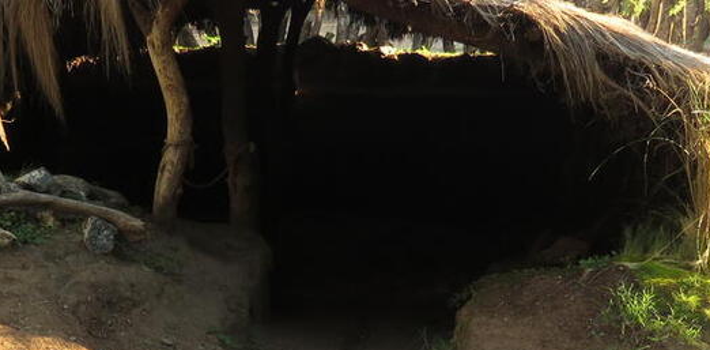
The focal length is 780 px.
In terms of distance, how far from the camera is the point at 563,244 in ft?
20.8

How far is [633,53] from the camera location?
529cm

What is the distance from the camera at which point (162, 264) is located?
511cm

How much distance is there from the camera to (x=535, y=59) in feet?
17.7

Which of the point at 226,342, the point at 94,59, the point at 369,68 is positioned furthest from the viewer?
the point at 369,68

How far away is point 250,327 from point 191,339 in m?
0.94

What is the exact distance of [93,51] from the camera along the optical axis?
26.3 ft

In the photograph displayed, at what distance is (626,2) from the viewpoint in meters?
14.8

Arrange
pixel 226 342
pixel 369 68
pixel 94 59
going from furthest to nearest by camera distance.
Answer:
pixel 369 68 > pixel 94 59 > pixel 226 342

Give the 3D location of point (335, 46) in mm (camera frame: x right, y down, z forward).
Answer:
(-285, -1619, 9903)

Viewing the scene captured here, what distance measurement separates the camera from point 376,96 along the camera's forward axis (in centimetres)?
1012

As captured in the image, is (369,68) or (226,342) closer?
(226,342)

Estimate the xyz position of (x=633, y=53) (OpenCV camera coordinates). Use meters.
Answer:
(1.75, -0.78, 5.29)

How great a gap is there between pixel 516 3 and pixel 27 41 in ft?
10.9

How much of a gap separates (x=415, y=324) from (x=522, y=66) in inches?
99.1

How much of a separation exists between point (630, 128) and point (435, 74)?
4.43 metres

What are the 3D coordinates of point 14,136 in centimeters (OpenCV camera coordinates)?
(-363, -41, 785)

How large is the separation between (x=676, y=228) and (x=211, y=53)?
601 centimetres

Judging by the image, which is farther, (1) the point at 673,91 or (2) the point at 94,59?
(2) the point at 94,59

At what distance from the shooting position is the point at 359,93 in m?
10.1

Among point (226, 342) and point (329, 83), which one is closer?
point (226, 342)

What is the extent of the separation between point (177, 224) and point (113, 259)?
3.63 feet

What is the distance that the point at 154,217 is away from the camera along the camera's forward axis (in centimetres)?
578
